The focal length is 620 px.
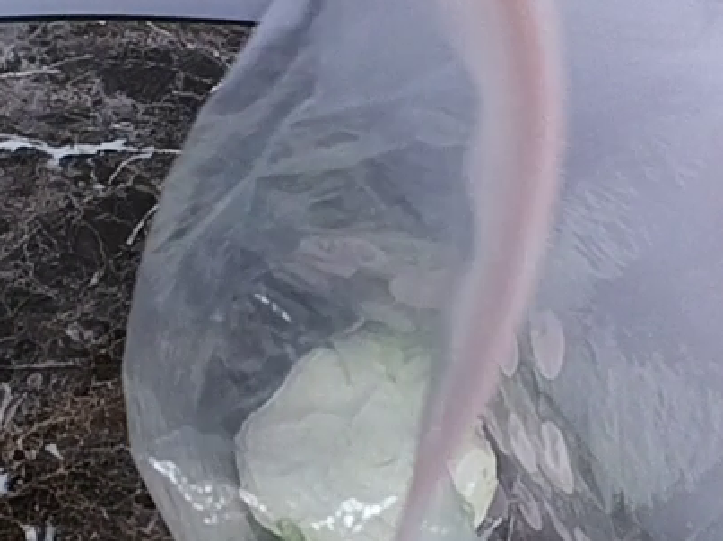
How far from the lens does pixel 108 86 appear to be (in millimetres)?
412

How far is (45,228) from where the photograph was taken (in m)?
0.314

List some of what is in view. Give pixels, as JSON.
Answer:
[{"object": "pink zipper", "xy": [510, 201]}]

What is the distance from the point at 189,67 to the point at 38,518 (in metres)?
0.375

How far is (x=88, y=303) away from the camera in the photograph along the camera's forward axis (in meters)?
0.304

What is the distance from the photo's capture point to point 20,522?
0.218 m

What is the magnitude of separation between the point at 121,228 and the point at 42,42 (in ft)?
0.606

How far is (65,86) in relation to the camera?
0.386 metres

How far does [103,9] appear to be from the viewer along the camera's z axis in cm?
48.3

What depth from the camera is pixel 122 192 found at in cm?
36.2

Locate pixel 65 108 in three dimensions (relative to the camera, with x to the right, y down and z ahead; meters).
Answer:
(-0.199, -0.112, 0.374)

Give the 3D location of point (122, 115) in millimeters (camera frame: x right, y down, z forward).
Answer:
(-167, -110, 403)

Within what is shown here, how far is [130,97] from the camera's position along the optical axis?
419mm

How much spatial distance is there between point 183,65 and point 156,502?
35.7cm
